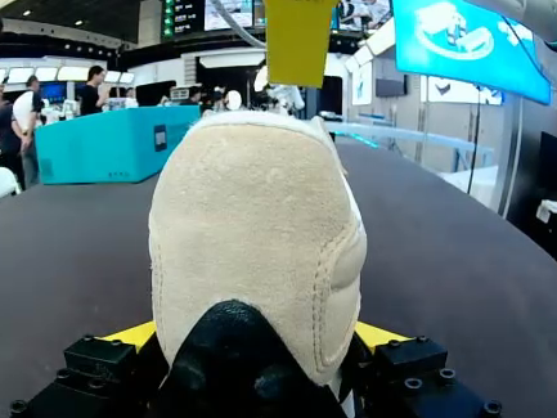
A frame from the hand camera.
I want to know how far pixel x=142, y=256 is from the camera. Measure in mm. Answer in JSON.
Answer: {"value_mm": 222}
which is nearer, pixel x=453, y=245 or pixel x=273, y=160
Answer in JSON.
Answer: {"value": "pixel x=273, y=160"}
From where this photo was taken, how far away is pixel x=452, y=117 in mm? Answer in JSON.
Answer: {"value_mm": 3353}
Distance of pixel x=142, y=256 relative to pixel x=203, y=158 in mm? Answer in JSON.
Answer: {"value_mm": 193}
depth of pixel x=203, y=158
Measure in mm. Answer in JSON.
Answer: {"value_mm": 69}
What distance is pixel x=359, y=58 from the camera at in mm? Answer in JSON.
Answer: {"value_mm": 5974}
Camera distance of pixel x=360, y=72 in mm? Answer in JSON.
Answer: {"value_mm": 6052}
